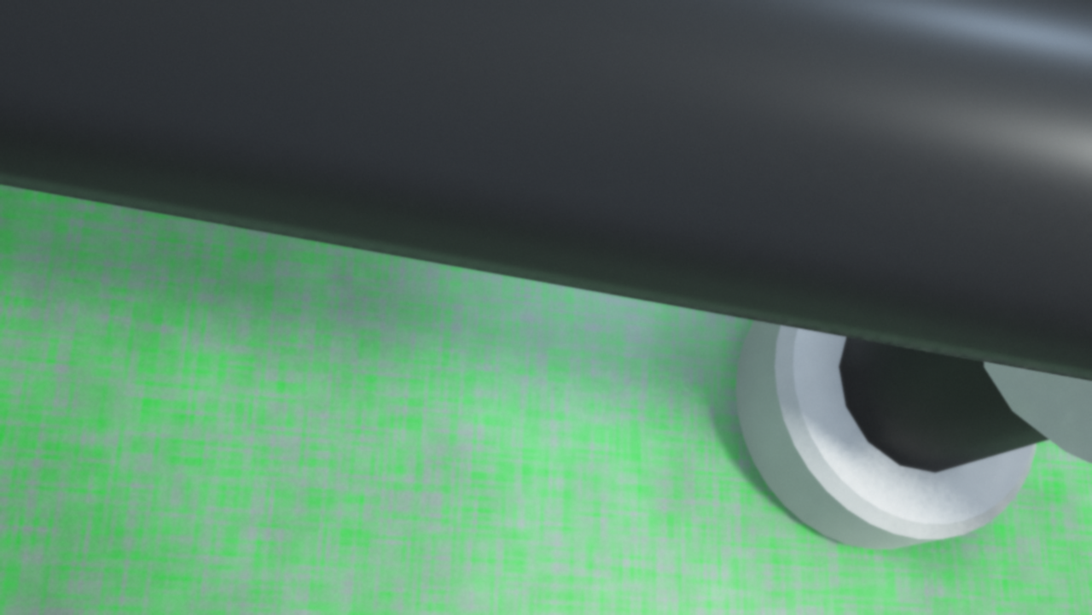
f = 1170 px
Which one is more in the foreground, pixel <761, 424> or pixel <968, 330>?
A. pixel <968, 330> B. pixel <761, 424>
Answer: A
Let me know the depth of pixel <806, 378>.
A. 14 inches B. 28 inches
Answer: A
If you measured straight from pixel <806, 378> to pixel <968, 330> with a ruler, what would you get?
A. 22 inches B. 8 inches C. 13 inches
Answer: B
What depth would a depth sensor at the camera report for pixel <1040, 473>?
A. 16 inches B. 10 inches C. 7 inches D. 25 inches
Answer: A
